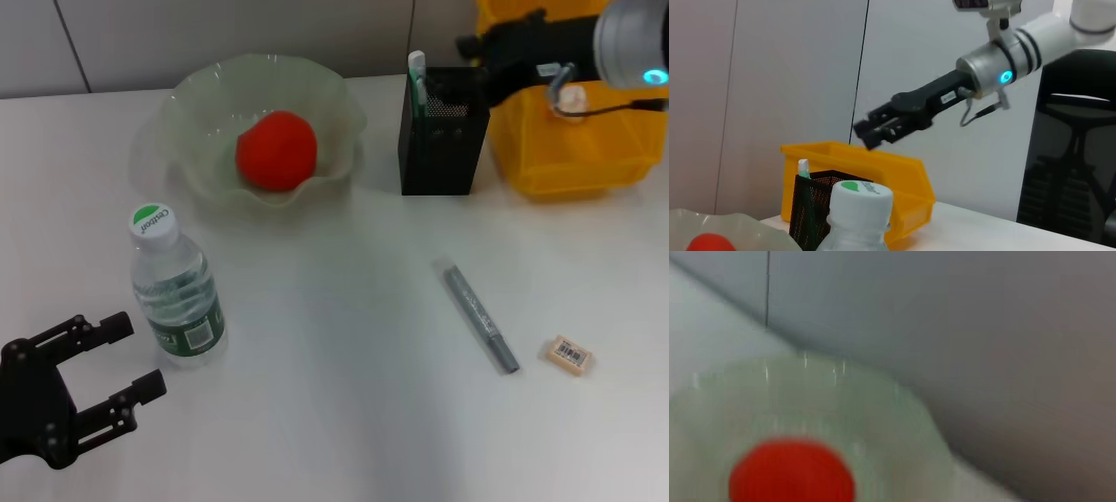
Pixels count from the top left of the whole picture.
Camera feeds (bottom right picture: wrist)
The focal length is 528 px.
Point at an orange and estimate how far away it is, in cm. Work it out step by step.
Location: (791, 485)
Opposite edges: (728, 482), (855, 482)
Apparent size = 855 - 728 = 127 px
Real size: about 8.6 cm
Distance = focal length * real size / apparent size = 528 * 8.6 / 127 = 35.8 cm
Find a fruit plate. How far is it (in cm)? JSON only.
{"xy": [906, 413], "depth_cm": 42.8}
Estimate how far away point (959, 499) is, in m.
0.417
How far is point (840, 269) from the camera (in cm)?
50.5
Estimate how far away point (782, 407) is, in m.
0.462
